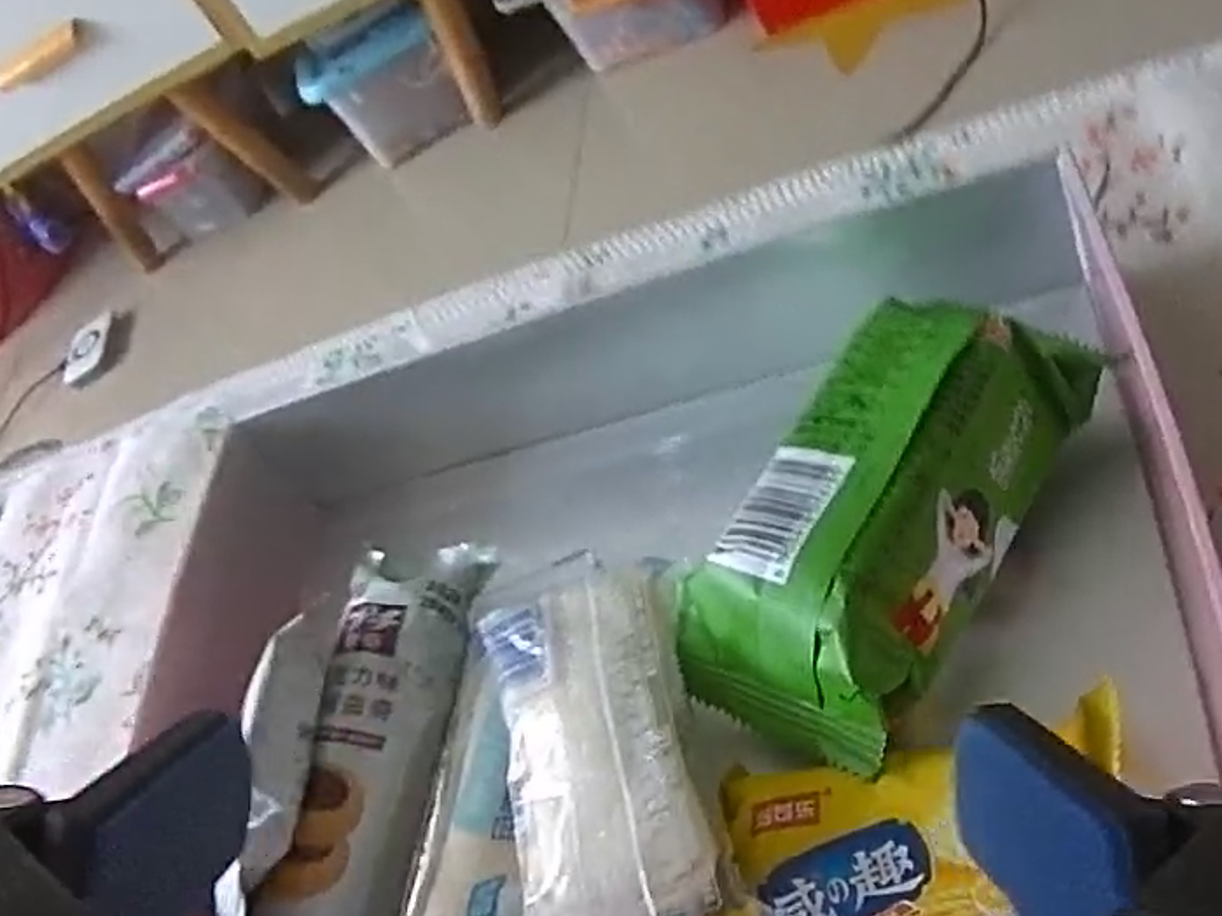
Which image half, right or left, should the arm drop a lid in so it is on the other side from the yellow packet at (x=867, y=913)?
left

In this photo, which edge of the yellow packet at (x=867, y=913) faces toward the white cookie packet at (x=352, y=694): left or right?
left

If the gripper ignored the item closer to the image's bottom edge, which of the green packet at (x=894, y=520) or the white cookie packet at (x=352, y=694) would it pick?
the green packet

Which half of the photo could be discarded by mistake without losing the green packet at (x=894, y=520), left or right?
left

